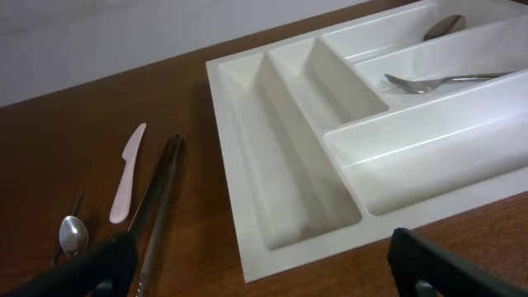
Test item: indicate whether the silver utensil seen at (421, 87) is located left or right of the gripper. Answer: My answer: right.
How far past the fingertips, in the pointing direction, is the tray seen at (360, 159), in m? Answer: 0.175 m ahead.
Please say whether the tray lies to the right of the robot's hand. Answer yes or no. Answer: yes
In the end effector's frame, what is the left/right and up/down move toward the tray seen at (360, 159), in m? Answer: The gripper should go 0.099 m right and 0.060 m down.
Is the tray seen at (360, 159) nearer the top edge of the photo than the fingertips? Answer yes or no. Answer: Yes.
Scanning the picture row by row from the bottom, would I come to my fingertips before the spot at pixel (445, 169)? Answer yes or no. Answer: Yes.
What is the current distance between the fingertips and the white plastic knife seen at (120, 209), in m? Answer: Close to 0.255 m.
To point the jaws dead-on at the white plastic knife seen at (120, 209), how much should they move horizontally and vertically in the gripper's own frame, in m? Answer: Go 0.159 m left and 0.116 m down.
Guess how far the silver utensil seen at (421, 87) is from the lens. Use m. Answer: Estimated at 0.349 m.
